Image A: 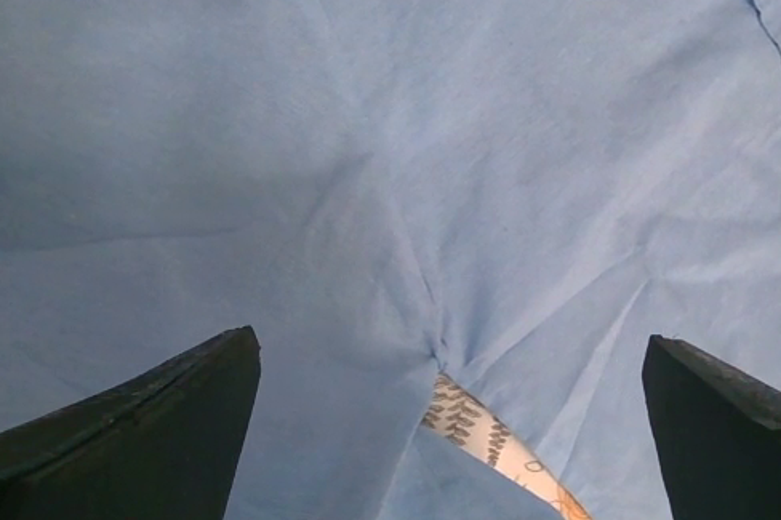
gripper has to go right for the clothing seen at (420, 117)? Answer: no
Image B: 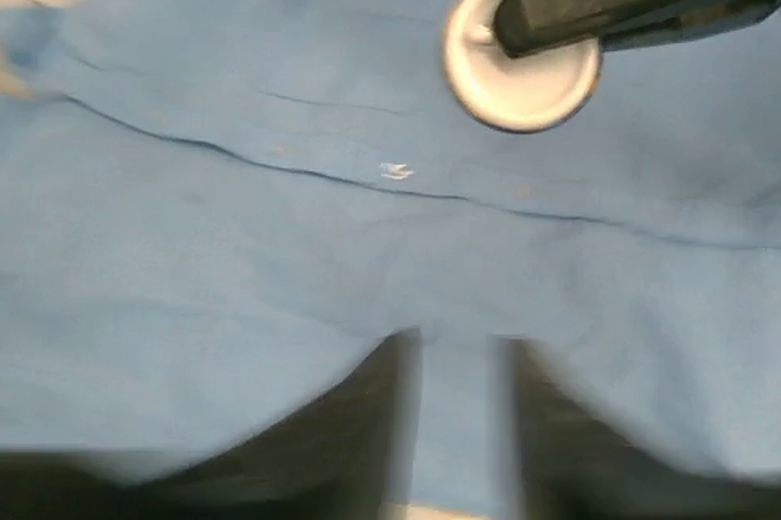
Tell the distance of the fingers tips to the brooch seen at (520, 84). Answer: 3.1 in
